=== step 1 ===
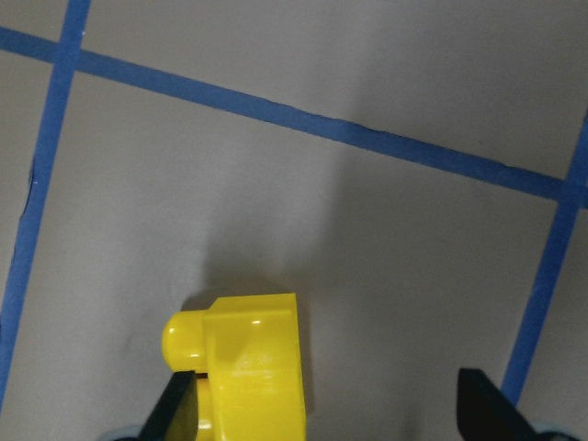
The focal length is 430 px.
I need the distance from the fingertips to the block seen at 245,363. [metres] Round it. Roughly 0.03m
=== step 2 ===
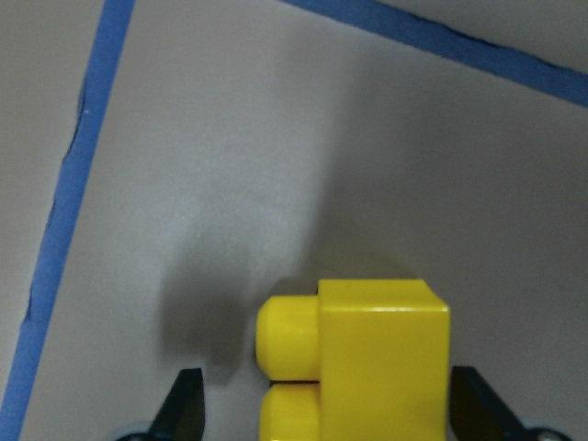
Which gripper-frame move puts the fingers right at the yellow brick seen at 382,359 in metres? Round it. 0.01m right, 0.02m up and 0.03m back
